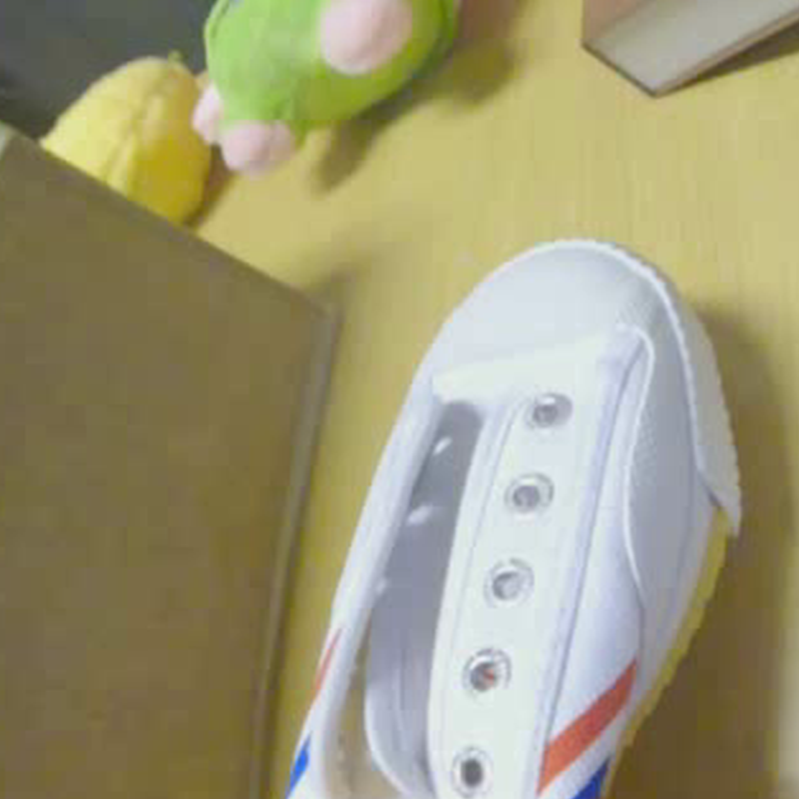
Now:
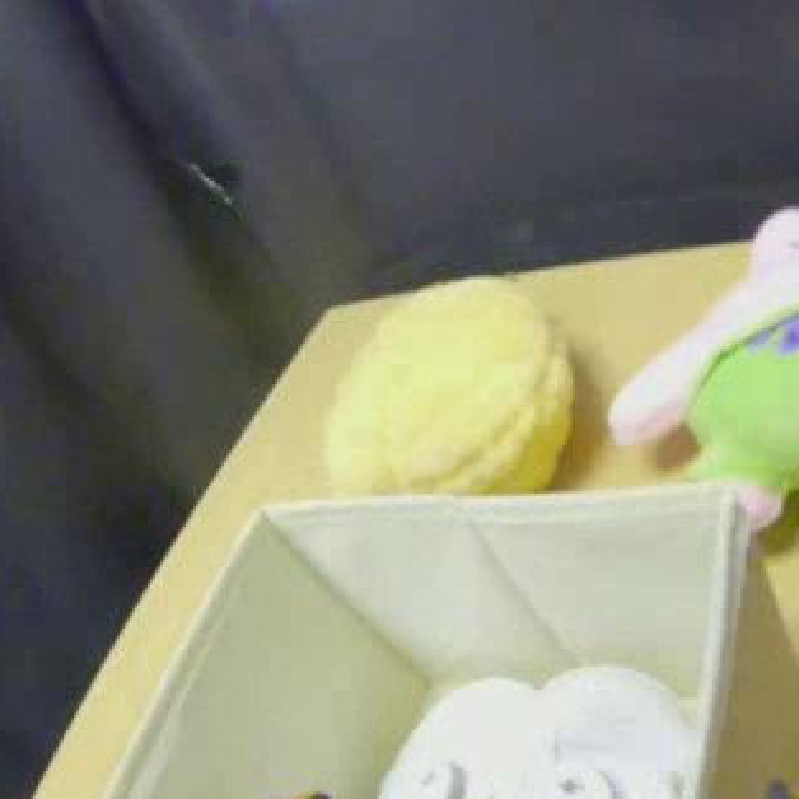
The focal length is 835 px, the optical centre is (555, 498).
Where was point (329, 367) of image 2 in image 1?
hidden
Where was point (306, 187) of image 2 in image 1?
[64, 59]
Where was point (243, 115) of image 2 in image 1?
out of view
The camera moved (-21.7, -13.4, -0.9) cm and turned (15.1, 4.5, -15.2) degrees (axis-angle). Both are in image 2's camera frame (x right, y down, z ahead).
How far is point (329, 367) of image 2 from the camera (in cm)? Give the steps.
Same point in image 1: hidden, so can't triangulate
Depth by eye ≈ 71.4 cm
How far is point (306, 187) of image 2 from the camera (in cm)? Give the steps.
Same point in image 1: (64, 59)
Lens distortion: too large to triangulate
Depth by eye ≈ 85.8 cm
